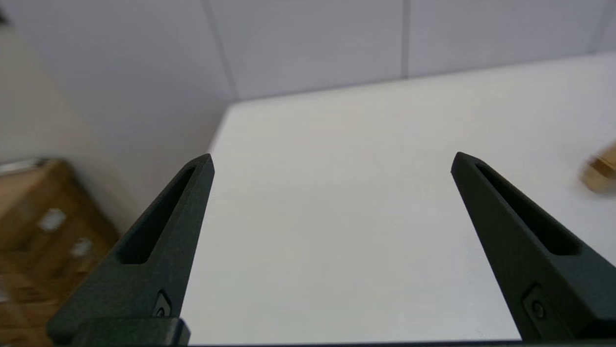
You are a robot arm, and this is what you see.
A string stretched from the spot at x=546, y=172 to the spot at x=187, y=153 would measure 30.8 inches.
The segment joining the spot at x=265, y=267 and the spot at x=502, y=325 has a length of 10.2 inches.
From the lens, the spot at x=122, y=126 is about 31.5 inches away.
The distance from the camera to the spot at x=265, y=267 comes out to 15.4 inches.
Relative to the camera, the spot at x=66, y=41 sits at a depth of 26.3 inches.
